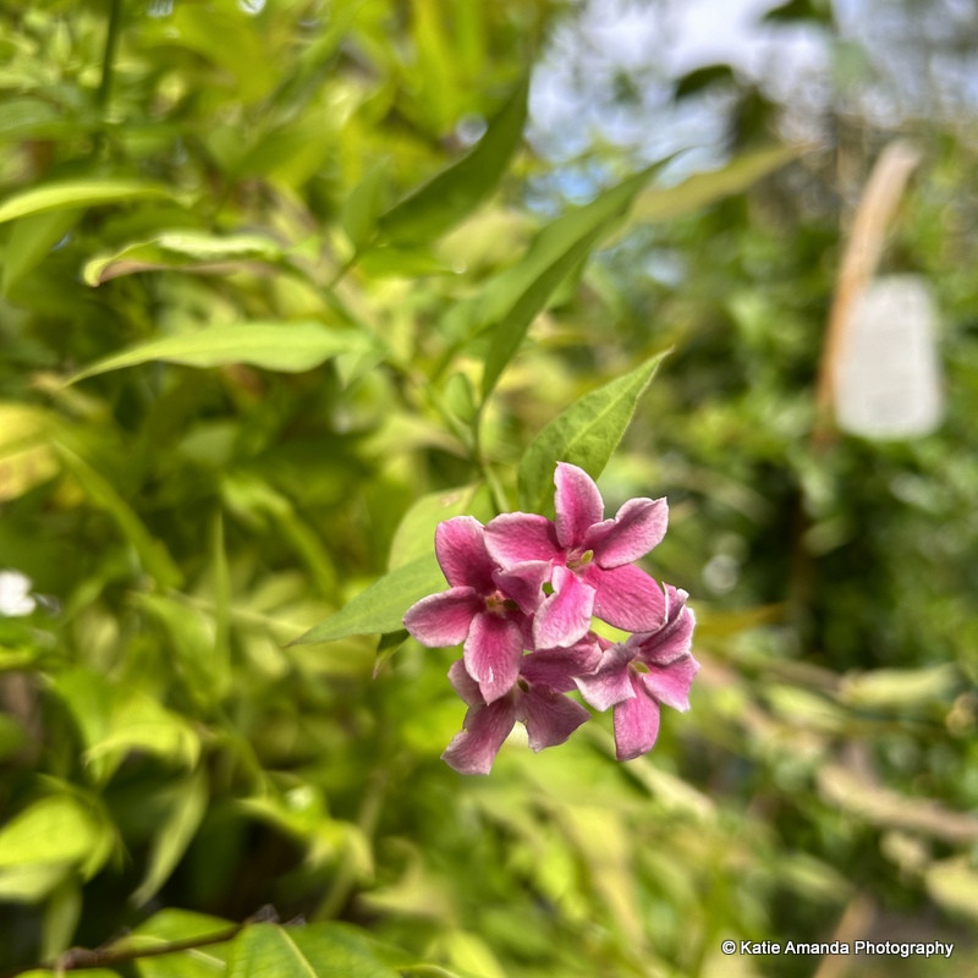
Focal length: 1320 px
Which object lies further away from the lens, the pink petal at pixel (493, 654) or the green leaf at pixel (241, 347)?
the green leaf
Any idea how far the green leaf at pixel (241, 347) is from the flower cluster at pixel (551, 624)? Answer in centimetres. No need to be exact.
roughly 8 centimetres
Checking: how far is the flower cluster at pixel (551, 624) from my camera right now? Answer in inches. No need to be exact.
roughly 6 inches
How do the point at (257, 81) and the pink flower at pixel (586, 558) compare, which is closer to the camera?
the pink flower at pixel (586, 558)
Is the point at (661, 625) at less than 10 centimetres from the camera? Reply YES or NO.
NO
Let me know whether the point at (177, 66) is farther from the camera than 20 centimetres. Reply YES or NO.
YES
